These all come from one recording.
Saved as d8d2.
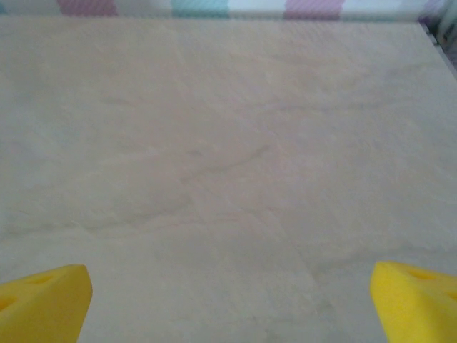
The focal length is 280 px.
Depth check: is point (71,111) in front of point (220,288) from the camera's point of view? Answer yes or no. No.
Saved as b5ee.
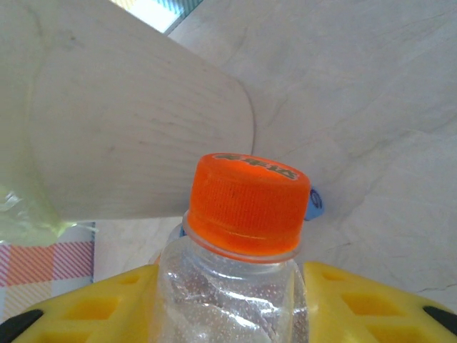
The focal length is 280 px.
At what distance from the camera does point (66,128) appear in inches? 7.7 in.
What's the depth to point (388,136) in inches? 9.8 in.
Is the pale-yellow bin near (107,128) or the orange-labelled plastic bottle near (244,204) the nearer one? The orange-labelled plastic bottle.
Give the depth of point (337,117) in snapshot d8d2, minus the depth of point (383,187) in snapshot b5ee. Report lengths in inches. 2.4 in.
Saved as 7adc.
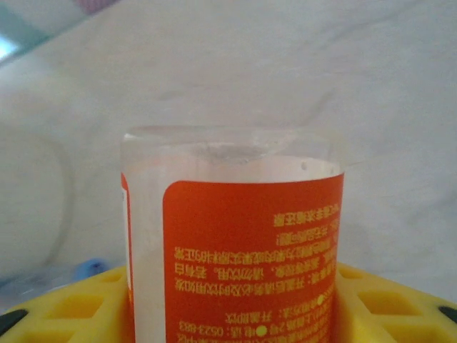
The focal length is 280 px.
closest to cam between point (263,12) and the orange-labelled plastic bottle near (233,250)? The orange-labelled plastic bottle near (233,250).
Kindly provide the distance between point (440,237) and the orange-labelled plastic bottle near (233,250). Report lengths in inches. 8.5 in.
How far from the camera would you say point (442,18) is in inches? 9.2 in.
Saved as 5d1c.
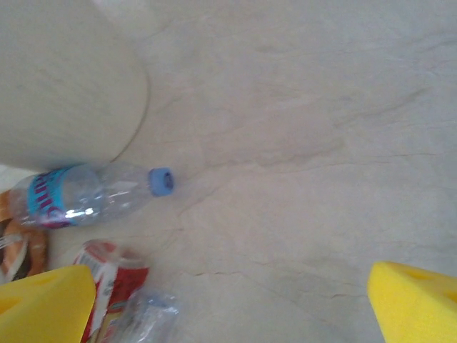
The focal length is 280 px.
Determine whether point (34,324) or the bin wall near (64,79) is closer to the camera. Point (34,324).
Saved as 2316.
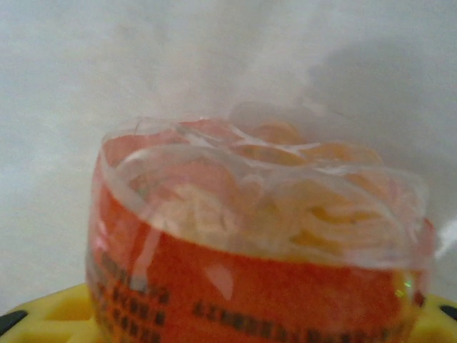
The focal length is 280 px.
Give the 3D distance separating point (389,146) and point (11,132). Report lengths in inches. 6.3 in.
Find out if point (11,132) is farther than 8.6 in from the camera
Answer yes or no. No.
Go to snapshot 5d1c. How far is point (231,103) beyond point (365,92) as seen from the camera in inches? 1.9 in.
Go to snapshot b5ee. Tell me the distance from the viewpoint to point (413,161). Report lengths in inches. 9.2 in.
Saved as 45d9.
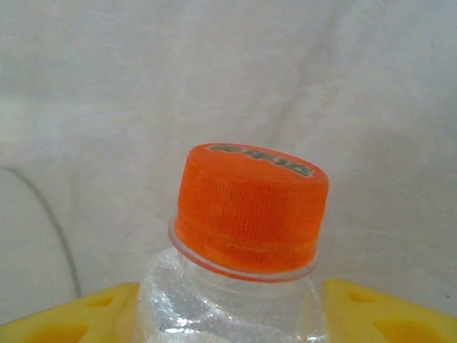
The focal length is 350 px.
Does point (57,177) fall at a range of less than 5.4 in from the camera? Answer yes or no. No.
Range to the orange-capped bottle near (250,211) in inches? 3.3 in.
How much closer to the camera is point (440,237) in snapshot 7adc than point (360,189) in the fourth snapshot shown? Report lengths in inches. 2.9 in.
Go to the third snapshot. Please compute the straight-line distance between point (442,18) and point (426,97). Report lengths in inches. 2.7 in.
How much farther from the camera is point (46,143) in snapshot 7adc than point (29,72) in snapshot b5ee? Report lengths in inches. 8.0 in.
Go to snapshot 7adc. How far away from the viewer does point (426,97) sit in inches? 8.9 in.
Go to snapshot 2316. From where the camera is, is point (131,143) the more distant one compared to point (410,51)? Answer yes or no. Yes.
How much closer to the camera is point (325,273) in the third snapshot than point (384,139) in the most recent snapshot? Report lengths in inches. 2.4 in.
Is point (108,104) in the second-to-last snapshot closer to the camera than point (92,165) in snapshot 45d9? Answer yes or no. Yes.
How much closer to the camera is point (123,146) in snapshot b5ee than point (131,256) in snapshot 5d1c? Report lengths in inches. 3.5 in.
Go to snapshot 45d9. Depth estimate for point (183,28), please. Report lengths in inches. 6.8 in.
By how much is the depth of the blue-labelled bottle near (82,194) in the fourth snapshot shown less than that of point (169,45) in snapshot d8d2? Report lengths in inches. 2.7 in.
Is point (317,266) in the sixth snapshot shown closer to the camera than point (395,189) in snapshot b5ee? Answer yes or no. Yes.
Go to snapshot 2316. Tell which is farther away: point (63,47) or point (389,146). Point (63,47).
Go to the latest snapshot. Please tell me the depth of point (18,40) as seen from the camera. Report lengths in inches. 10.5 in.
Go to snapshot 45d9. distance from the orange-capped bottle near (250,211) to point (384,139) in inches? 2.8 in.
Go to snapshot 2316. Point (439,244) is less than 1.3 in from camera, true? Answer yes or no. No.
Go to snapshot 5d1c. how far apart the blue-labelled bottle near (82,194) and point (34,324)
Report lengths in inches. 10.7 in.
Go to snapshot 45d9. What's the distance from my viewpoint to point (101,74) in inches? 8.4 in.
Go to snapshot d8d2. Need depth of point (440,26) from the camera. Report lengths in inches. 17.1 in.
